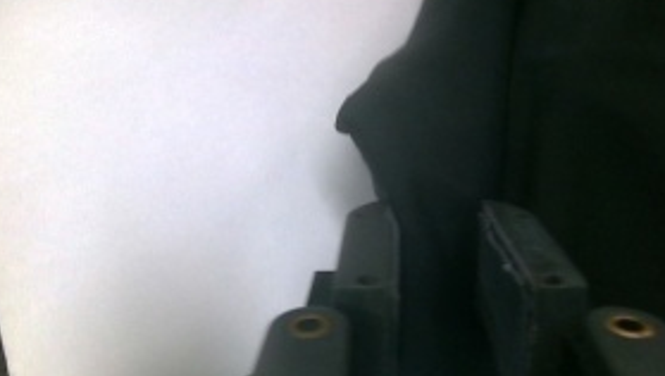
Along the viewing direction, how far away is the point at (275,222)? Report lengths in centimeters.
approximately 13.8cm
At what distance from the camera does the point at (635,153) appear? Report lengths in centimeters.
approximately 12.4cm
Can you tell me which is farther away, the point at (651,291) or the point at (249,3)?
the point at (249,3)
